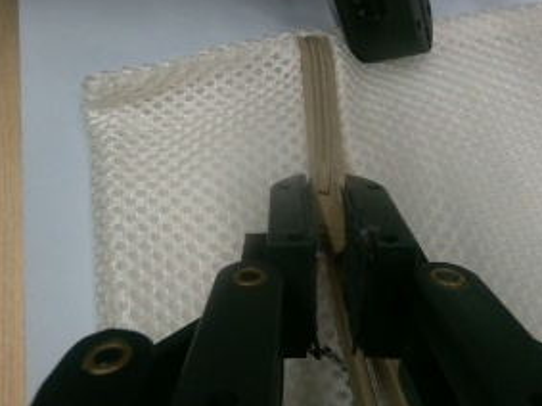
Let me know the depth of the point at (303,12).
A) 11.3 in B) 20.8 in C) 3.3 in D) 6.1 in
D)
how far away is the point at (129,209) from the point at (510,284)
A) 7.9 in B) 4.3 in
B)
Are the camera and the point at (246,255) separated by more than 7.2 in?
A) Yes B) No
B)
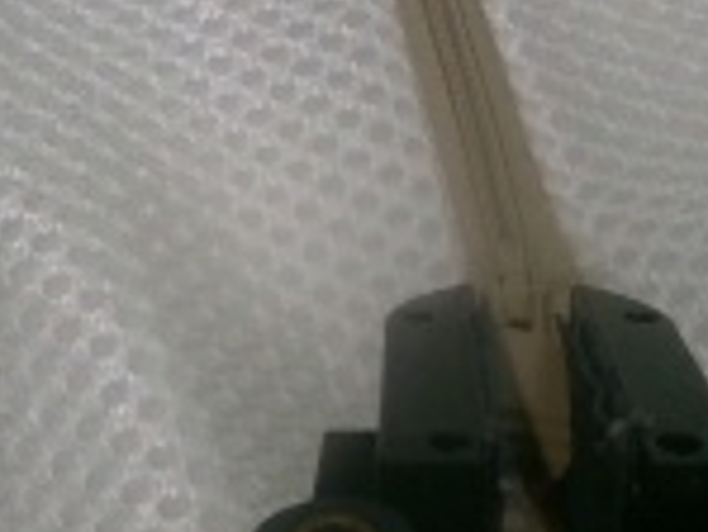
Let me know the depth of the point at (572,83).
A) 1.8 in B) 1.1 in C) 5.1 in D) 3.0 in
C)
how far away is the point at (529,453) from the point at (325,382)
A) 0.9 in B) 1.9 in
A)
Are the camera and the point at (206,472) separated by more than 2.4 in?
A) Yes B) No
A)
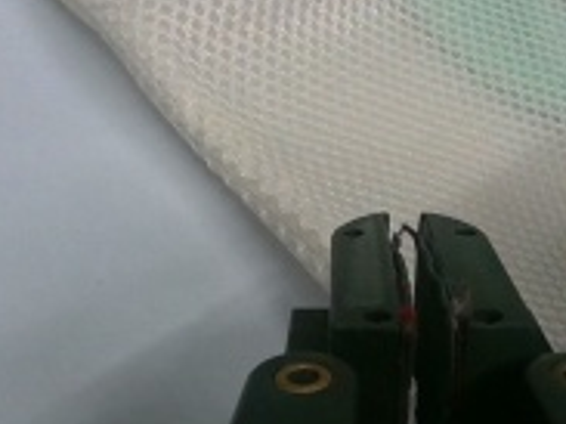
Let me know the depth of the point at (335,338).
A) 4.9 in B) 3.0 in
B)
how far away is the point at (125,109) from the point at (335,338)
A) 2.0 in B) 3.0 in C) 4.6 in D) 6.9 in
C)
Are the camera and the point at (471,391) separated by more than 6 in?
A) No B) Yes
A)
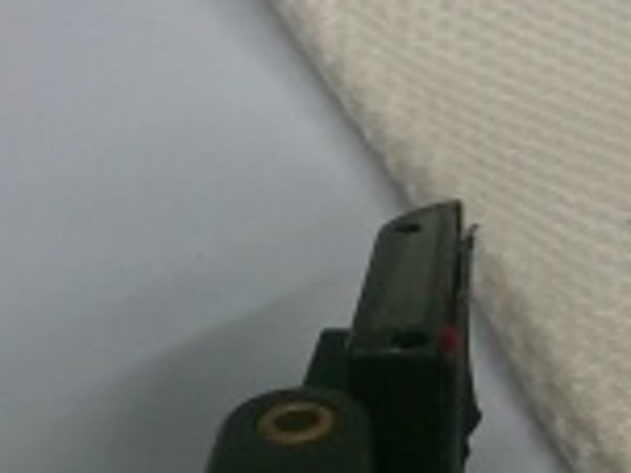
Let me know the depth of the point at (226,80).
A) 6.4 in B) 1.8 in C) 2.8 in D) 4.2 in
A)
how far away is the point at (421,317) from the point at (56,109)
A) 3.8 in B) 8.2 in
A)
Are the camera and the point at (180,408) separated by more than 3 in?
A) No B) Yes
B)
